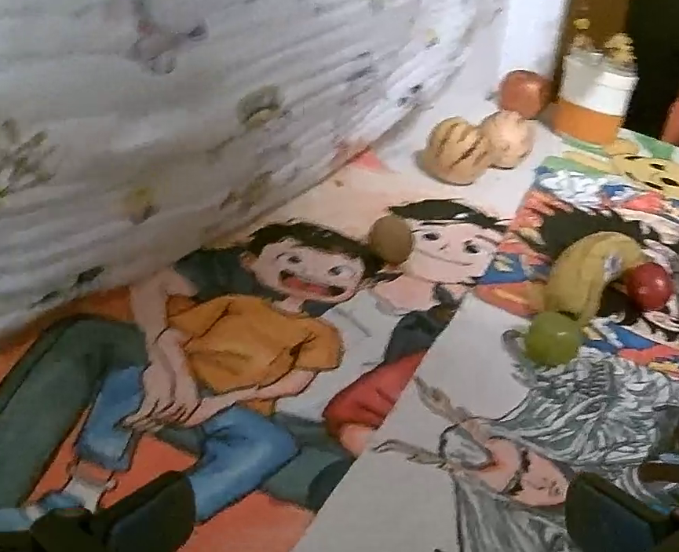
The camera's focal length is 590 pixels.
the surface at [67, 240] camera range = 206 mm
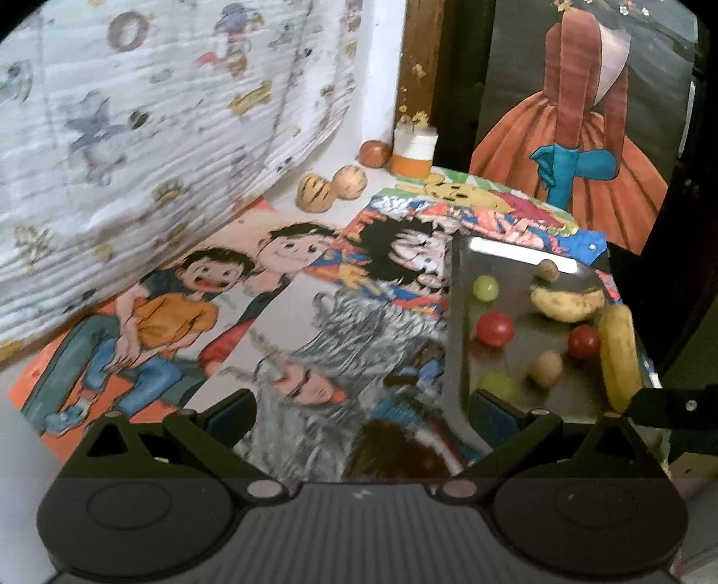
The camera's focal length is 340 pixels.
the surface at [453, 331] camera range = 250 mm
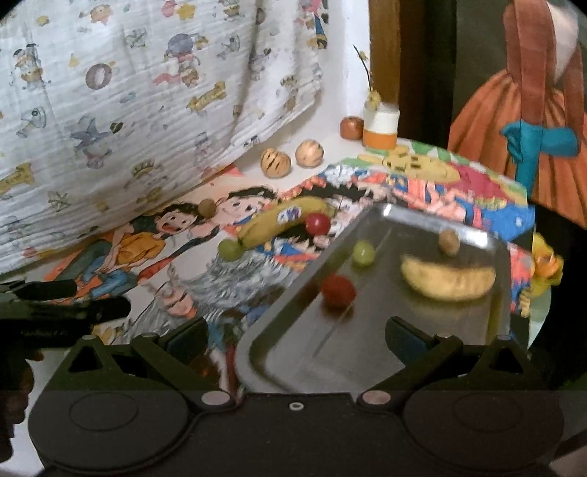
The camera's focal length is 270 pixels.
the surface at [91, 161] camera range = 263 mm
